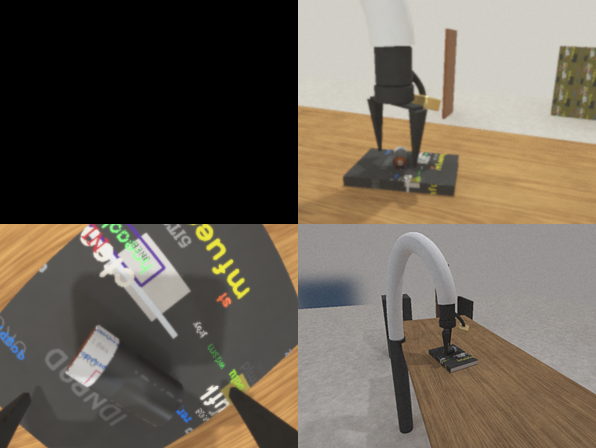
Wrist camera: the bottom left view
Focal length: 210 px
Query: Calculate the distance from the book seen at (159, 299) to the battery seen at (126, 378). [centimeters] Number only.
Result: 4.1
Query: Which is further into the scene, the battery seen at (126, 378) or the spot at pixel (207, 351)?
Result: spot at pixel (207, 351)
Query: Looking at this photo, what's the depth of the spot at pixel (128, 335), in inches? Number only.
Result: 4.1
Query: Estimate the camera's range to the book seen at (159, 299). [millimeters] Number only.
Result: 102
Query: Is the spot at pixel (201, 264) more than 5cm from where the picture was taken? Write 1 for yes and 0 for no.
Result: 1
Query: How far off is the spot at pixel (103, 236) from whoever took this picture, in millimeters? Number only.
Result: 90
